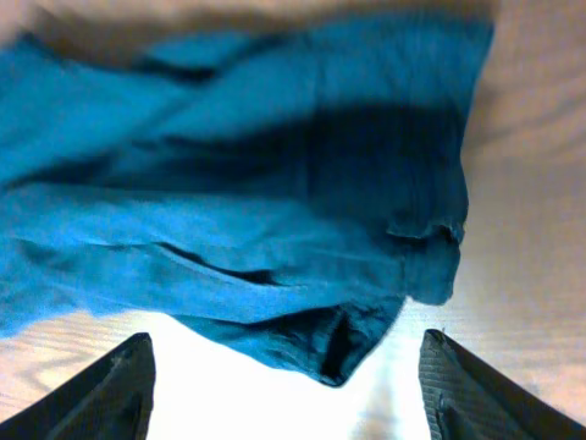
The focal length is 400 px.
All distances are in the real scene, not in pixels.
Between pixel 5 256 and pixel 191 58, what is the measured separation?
246mm

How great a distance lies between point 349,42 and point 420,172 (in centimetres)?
9.1

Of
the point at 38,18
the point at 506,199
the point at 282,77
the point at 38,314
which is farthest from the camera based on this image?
the point at 38,314

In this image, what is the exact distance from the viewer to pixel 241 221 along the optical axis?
21.5cm

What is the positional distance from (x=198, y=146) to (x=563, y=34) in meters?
0.230

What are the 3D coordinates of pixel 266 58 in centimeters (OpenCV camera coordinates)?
(-1.6, -9.9, 24.1)

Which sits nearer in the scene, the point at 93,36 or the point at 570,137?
the point at 570,137

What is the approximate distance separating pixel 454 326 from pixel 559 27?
0.214m

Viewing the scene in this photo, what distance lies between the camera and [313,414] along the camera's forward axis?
0.375 m

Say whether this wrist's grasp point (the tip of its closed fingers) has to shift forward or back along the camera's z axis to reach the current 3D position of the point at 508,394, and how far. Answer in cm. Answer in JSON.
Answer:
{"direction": "back", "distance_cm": 2.7}

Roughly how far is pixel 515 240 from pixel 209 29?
0.850 ft

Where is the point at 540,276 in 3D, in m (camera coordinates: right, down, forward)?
(0.177, 0.041, 0.285)

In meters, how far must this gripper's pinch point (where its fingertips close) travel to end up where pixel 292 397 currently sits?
0.308

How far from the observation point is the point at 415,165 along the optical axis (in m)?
0.241

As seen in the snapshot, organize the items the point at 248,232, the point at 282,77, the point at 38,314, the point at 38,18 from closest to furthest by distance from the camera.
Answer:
the point at 248,232, the point at 282,77, the point at 38,18, the point at 38,314

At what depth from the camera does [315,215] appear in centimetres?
20.4

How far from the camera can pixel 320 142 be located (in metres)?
0.260

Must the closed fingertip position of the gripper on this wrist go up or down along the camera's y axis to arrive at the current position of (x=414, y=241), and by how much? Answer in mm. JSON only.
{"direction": "up", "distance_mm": 24}

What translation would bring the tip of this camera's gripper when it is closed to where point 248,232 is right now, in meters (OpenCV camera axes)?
(-0.022, -0.027, 0.121)

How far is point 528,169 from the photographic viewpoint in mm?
262

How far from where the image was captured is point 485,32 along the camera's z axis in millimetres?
233

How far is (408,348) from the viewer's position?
32.9 centimetres

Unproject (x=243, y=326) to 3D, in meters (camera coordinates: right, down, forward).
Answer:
(-0.036, 0.078, 0.288)

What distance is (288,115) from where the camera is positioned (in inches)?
9.92

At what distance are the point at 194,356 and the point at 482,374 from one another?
13.69 inches

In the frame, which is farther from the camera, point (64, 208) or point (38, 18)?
point (38, 18)
